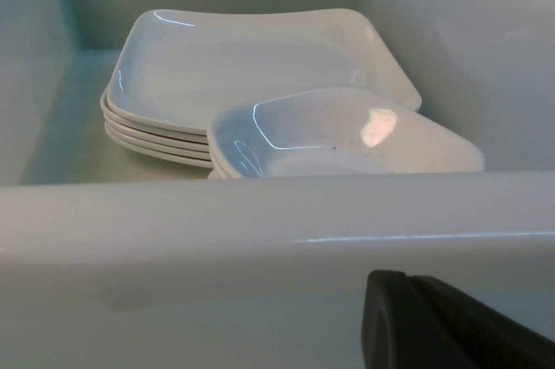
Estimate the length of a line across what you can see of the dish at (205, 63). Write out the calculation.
Real span ≈ 23.9 cm
Edges: (113, 72), (402, 71)
Span in the image = sqrt((402 - 113)^2 + (72 - 71)^2) = 289 px
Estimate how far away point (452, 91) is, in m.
0.40
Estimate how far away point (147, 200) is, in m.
0.13
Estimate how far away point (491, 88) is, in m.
0.36
